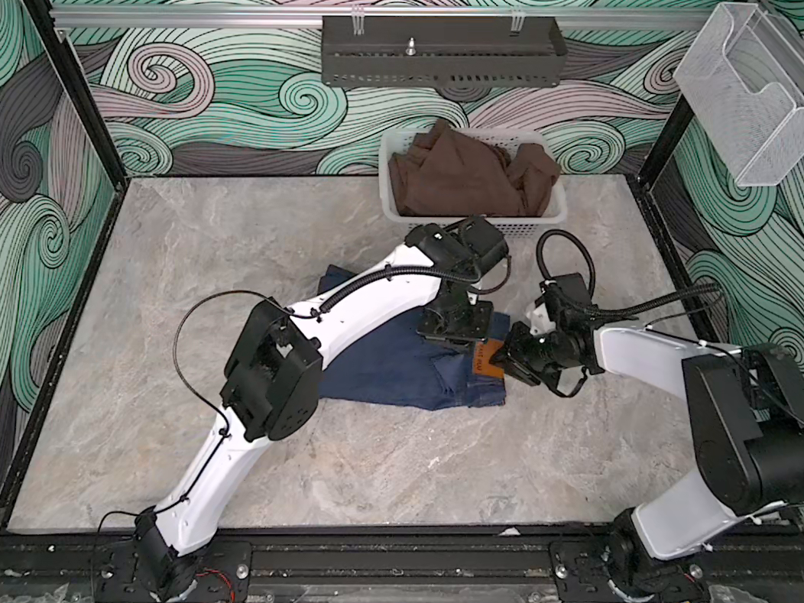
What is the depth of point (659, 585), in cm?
68.7
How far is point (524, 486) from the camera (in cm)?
82.6
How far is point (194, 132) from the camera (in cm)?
119.0
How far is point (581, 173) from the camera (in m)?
1.287
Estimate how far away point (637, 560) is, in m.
0.656
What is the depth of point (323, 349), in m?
0.549
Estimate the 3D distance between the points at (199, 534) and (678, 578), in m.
0.628
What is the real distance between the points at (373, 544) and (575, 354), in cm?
38.9
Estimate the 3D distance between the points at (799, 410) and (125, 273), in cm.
102.9
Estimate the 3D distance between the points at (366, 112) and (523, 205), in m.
0.373
